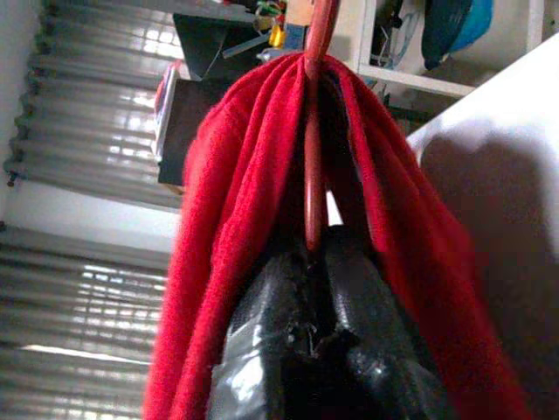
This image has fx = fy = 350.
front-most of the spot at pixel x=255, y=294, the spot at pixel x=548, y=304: The spot at pixel x=255, y=294
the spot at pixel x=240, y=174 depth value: 9 centimetres
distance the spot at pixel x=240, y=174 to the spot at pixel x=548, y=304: 10 centimetres
